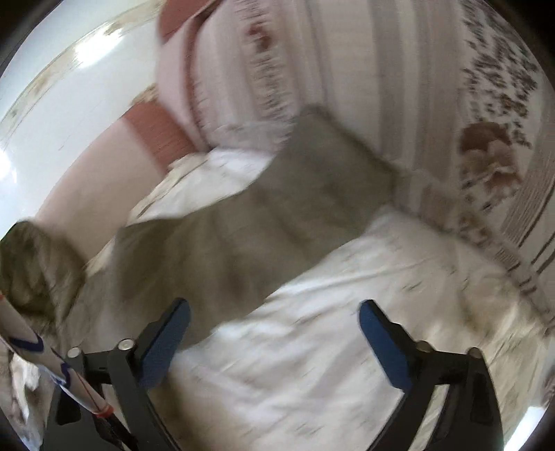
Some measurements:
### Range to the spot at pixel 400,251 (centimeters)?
Close to 19.1 centimeters.

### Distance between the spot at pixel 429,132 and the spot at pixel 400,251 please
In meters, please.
Straight line: 0.121 meters.

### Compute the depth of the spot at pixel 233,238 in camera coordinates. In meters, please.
The depth is 0.244 meters.

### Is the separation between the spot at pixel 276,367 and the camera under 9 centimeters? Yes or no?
no

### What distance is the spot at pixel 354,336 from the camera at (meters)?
It's roughly 0.163 meters from the lens.

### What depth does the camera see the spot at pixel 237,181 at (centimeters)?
34.2 centimeters or so.

